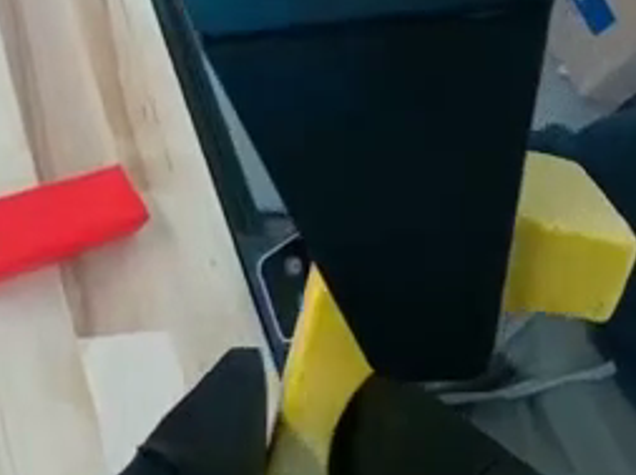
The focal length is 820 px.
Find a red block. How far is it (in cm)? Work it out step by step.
Position in the image: (26, 229)
Edges: (27, 192), (51, 263)
Span in pixels = √((51 − 27)² + (263 − 192)²) = 75 px
Physical span ≈ 3.1 cm
Distance = focal length × physical span / span in pixels = 820 × 3.1 / 75 = 33.9 cm
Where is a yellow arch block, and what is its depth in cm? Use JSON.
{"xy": [571, 255], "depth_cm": 8.6}
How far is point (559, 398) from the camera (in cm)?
61.0
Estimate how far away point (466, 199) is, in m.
0.076
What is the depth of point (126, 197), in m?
0.360
